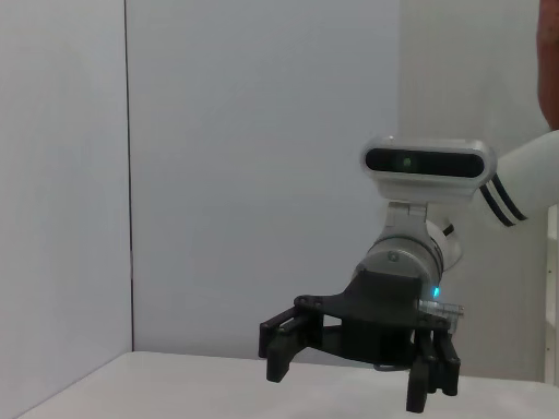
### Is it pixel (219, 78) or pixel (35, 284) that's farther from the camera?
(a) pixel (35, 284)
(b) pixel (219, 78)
(b)

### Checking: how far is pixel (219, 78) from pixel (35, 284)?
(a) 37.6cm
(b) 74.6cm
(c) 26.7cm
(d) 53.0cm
(a)

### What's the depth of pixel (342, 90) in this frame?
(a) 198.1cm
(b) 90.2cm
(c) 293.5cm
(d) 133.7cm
(b)

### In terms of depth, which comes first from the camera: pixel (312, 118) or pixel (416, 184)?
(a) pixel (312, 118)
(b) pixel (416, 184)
(b)

